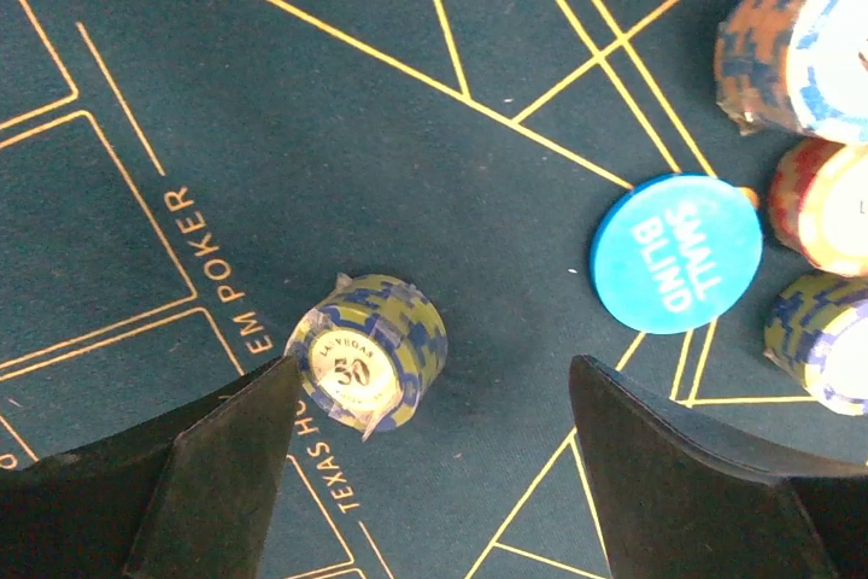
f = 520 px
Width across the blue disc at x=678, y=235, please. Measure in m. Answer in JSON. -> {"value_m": 0.051}
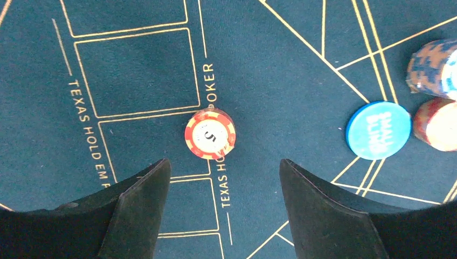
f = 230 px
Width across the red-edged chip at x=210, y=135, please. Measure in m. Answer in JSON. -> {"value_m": 0.039}
